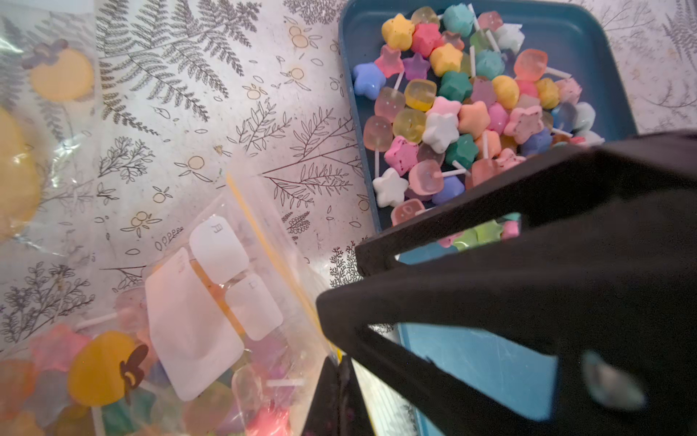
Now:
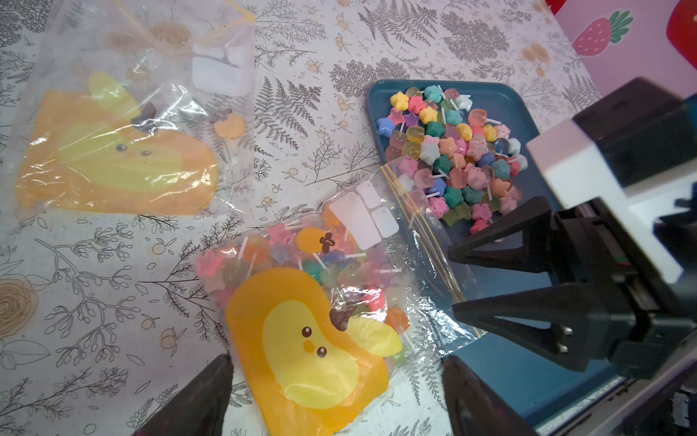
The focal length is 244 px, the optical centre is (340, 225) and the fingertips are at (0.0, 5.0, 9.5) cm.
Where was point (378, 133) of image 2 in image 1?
[353, 92]
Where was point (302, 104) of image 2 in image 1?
[222, 35]
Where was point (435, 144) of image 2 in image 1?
[453, 115]
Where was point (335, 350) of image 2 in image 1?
out of view
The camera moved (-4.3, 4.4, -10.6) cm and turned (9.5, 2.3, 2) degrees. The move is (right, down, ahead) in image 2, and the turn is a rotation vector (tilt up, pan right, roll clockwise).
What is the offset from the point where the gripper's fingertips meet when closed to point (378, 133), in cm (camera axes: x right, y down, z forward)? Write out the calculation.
Same point in image 1: (353, 92)
Lens distortion: small
Without the rotation = (353, 92) rotated by (-9.5, -2.3, -2) degrees = (339, 140)
Disparity in x = 339 - 378 = -39 px
Pixels from centre = 339 - 340 = -1 px
Depth = (focal length × move right - pixels from centre × move ahead) / disparity = (244 × (-4.3) - (-1) × (-10.6)) / (-39) = (-1049.2 - 10.6) / (-39) = -1059.8 / (-39) = 27.2 cm
Right of the camera ≈ 4.2 cm
Down from the camera ≈ -9.6 cm
Offset = (right, down, depth) - fingertips = (4.2, -9.6, 27.2) - (0.0, 5.0, 9.5) = (4.2, -14.6, 17.7) cm
Between the fingers? no
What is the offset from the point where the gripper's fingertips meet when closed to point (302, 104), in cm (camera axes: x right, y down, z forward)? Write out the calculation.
Same point in image 1: (222, 35)
Lens distortion: small
Without the rotation = (222, 35) rotated by (-9.5, -2.3, -2) degrees = (217, 94)
Disparity in x = 217 - 302 = -85 px
Pixels from centre = 217 - 340 = -123 px
Depth = (focal length × move right - pixels from centre × move ahead) / disparity = (244 × (-4.3) - (-123) × (-10.6)) / (-85) = (-1049.2 - 1303.8) / (-85) = -2353 / (-85) = 27.7 cm
Right of the camera ≈ -4.3 cm
Down from the camera ≈ -12.8 cm
Offset = (right, down, depth) - fingertips = (-4.3, -12.8, 27.7) - (0.0, 5.0, 9.5) = (-4.3, -17.8, 18.2) cm
Between the fingers? no
